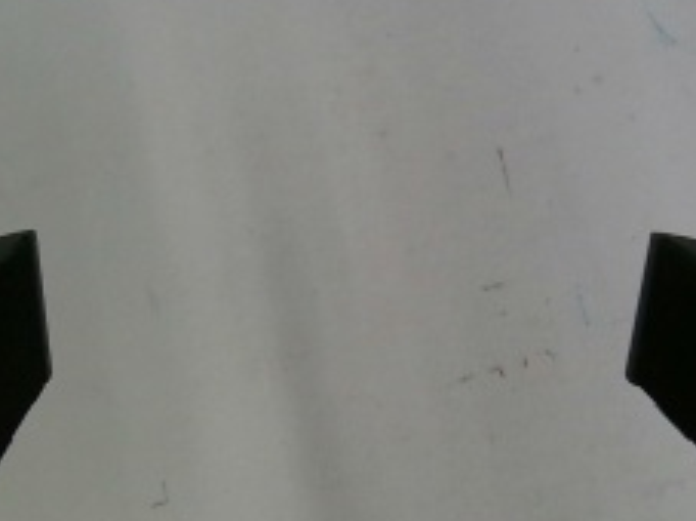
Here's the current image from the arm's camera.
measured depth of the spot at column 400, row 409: 225 mm
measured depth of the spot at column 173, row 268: 216 mm
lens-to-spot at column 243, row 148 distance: 219 mm
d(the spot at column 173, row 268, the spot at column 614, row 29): 171 mm
